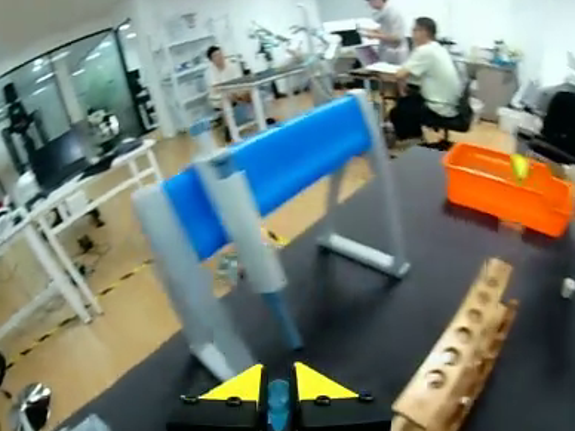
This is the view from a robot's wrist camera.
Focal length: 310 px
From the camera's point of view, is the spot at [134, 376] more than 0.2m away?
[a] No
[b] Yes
[b]
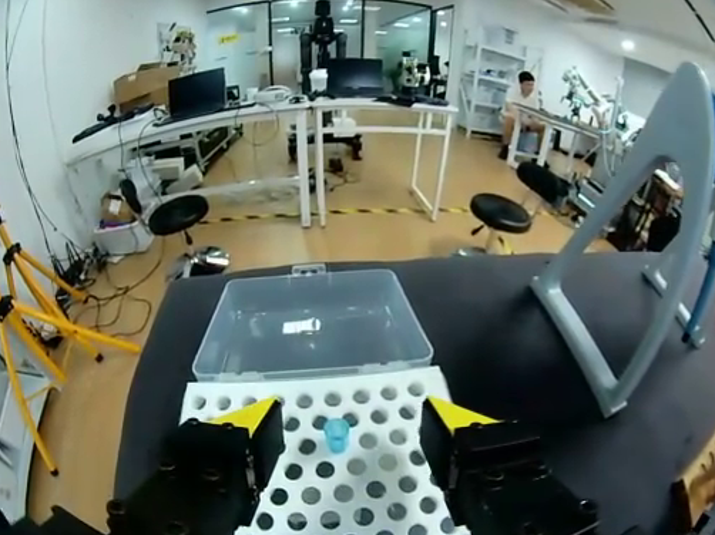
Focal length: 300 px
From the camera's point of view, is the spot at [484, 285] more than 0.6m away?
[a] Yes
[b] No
[b]
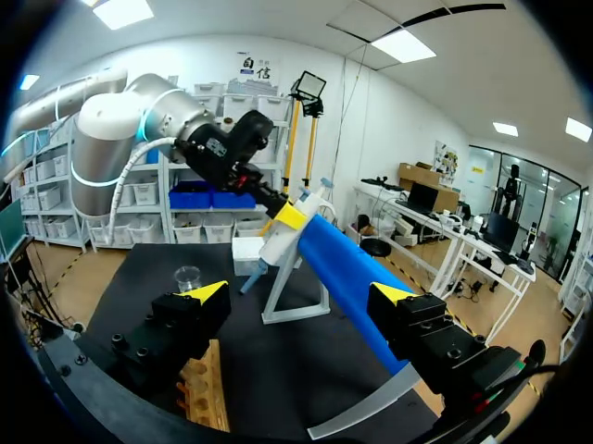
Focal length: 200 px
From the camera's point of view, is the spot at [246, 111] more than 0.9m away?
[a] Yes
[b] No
[a]
